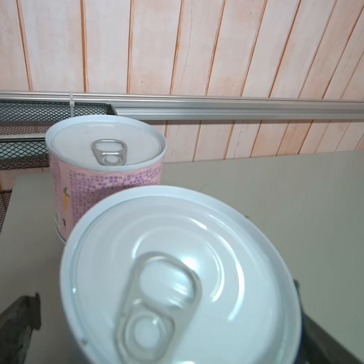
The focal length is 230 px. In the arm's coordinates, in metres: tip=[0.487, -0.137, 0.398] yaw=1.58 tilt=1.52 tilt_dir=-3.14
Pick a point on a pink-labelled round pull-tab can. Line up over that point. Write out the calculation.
Pink-labelled round pull-tab can: pixel (107, 172)
Going straight down, the gripper lands at: (146, 307)
Error right in the image ≈ -0.023 m
Error up in the image ≈ 0.047 m
Image right, in the arm's axes = (cos(yaw), sin(yaw)) = (cos(1.58), sin(1.58)) = (-0.009, 1.000)
Image up, in the arm's axes = (-sin(yaw), cos(yaw)) = (-1.000, -0.009)
Move = error right × image right + error up × image up = -0.023 × (-0.009, 1.000) + 0.047 × (-1.000, -0.009) = (-0.047, -0.023) m
Goal = tip + move = (0.487, -0.137) + (-0.047, -0.023) = (0.440, -0.160) m
Distance to move = √((-0.047)² + (-0.023)²) = 0.052 m
Lined up to begin with (within 0.02 m)? 0.052 ≥ 0.02, so no
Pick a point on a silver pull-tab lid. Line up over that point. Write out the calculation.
Silver pull-tab lid: pixel (182, 282)
Going straight down, the gripper lands at: (146, 307)
Error right in the image ≈ 0.009 m
Error up in the image ≈ -0.008 m (measured parallel to the ground, though from here the point appears above the landing spot)
Image right, in the arm's axes = (cos(yaw), sin(yaw)) = (cos(1.58), sin(1.58)) = (-0.009, 1.000)
Image up, in the arm's axes = (-sin(yaw), cos(yaw)) = (-1.000, -0.009)
Move = error right × image right + error up × image up = 0.009 × (-0.009, 1.000) + (-0.008) × (-1.000, -0.009) = (0.008, 0.009) m
Goal = tip + move = (0.487, -0.137) + (0.008, 0.009) = (0.495, -0.128) m
Distance to move = √(0.008² + 0.009²) = 0.012 m
Lined up to begin with (within 0.02 m)? 0.012 < 0.02, so yes
